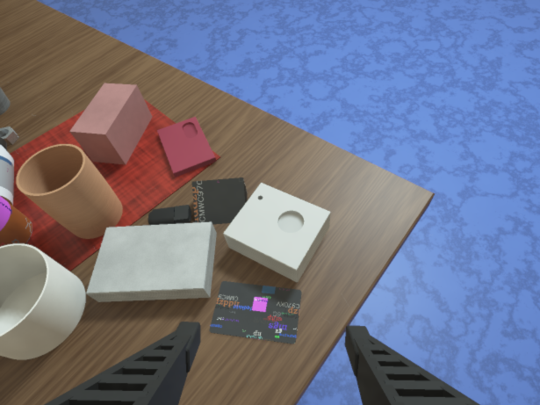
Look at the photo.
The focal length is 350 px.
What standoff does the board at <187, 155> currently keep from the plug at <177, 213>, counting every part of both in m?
0.05 m
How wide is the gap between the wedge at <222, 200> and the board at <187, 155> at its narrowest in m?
0.04 m
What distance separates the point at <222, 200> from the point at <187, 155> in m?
0.10 m
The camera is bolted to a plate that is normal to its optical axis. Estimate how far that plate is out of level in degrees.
36°
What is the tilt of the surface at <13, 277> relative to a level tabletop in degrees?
90°
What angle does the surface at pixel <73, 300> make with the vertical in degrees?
0°
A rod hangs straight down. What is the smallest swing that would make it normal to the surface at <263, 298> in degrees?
0°
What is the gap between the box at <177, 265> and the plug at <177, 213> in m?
0.01 m
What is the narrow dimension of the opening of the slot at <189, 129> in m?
0.02 m
